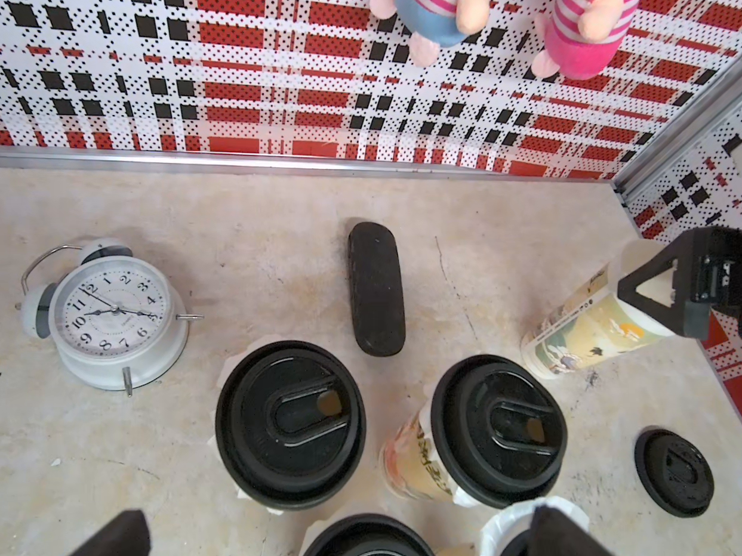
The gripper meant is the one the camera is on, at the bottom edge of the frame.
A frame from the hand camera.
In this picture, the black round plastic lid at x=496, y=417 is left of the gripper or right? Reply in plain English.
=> Compared with the jaws, the black round plastic lid at x=496, y=417 is off to the right.
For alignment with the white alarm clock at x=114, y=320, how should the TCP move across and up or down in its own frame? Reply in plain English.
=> To line the gripper up with the white alarm clock at x=114, y=320 in its own frame, it should move 20.4 cm left and 9.2 cm down.
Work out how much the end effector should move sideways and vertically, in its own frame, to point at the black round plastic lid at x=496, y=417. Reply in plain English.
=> Aligning the claw with the black round plastic lid at x=496, y=417 in the gripper frame takes 9.9 cm right and 8.5 cm down.
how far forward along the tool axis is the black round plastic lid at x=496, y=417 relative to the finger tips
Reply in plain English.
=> Moving straight along its axis, the tool tip reaches the level of the black round plastic lid at x=496, y=417 after 13.1 cm.
